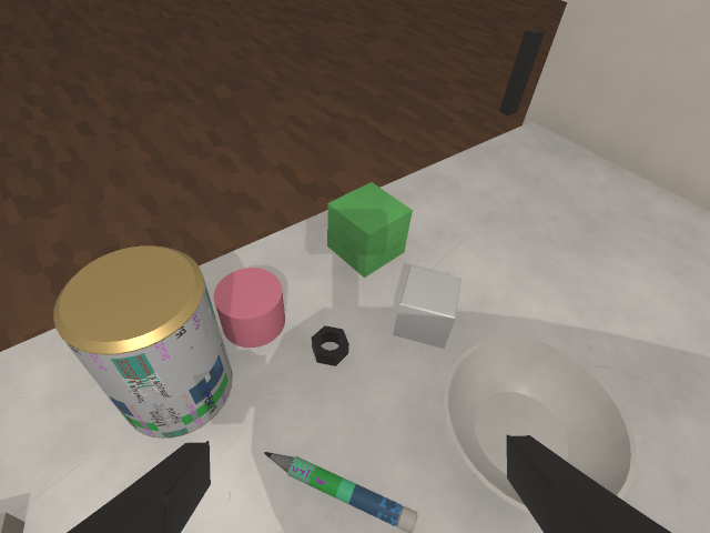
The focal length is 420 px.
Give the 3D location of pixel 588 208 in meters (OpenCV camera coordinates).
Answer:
(0.265, -0.066, 0.479)

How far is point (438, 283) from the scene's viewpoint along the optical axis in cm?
33.0

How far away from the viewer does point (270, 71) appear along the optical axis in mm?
2613

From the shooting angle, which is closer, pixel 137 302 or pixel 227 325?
pixel 137 302

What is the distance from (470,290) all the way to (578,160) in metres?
0.295

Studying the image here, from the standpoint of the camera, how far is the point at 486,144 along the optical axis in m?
0.563

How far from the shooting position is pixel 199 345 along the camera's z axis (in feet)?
0.773

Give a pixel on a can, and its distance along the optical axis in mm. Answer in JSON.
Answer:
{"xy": [148, 338], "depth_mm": 205}

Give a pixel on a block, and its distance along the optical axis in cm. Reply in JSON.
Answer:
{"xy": [367, 228], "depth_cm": 35.3}

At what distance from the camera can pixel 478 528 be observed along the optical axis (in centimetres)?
25.3

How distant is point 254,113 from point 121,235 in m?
1.029

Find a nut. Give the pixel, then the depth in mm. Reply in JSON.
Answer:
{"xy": [330, 337], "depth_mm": 332}

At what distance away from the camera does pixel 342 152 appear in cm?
202.1

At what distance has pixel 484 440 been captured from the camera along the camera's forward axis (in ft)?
0.937

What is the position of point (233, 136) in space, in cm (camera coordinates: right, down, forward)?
(-59.5, -63.9, 207.0)

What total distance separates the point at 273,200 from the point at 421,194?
4.403 ft

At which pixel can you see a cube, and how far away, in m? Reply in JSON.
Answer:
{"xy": [427, 307], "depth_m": 0.313}

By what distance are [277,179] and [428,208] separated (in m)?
1.478

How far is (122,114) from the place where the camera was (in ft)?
7.056

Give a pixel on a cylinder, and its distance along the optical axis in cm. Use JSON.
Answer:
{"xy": [250, 307], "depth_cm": 31.0}

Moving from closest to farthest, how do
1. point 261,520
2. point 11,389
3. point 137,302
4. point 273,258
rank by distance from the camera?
point 137,302 < point 261,520 < point 11,389 < point 273,258

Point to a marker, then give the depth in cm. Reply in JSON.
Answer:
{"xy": [347, 491], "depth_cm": 25.2}
